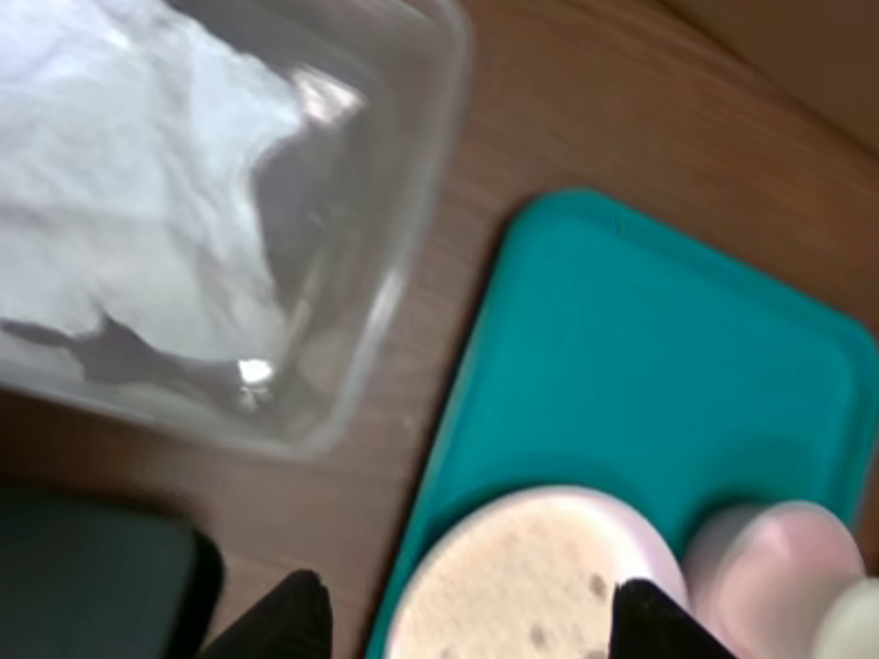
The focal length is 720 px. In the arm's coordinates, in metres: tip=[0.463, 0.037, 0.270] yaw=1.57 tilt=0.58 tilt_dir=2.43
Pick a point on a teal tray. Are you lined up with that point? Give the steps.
Teal tray: at (675, 386)
Spot straight below the gripper: (249, 407)
Error right in the image ≈ 0.252 m
Error up in the image ≈ 0.005 m
Image right, in the arm's axes = (cos(yaw), sin(yaw)) = (cos(1.57), sin(1.57)) = (0.001, 1.000)
Image up, in the arm's axes = (-sin(yaw), cos(yaw)) = (-1.000, 0.001)
Move = error right × image right + error up × image up = 0.252 × (0.001, 1.000) + 0.005 × (-1.000, 0.001) = (-0.005, 0.252) m
Goal = tip + move = (0.463, 0.037) + (-0.005, 0.252) = (0.458, 0.289) m
Distance to move = √((-0.005)² + 0.252²) = 0.252 m
Lined up (within 0.02 m)? 0.252 ≥ 0.02, so no
